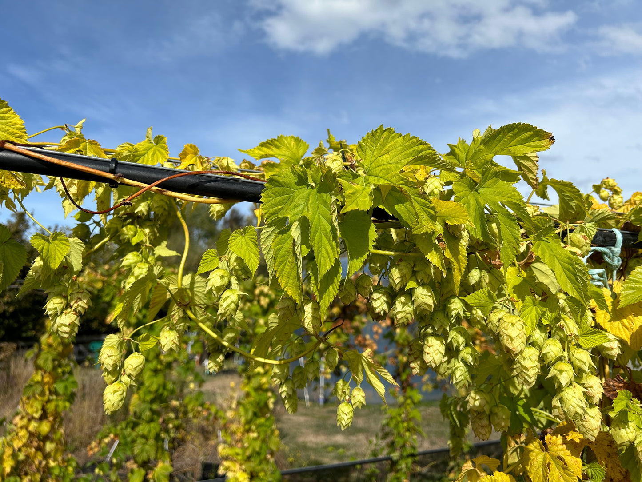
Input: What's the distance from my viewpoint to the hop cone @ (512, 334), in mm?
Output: 558 mm
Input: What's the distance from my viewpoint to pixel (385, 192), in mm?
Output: 549 mm
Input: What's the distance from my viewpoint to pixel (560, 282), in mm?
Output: 618 mm
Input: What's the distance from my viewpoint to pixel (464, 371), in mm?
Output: 597 mm
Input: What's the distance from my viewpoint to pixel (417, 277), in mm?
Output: 583 mm
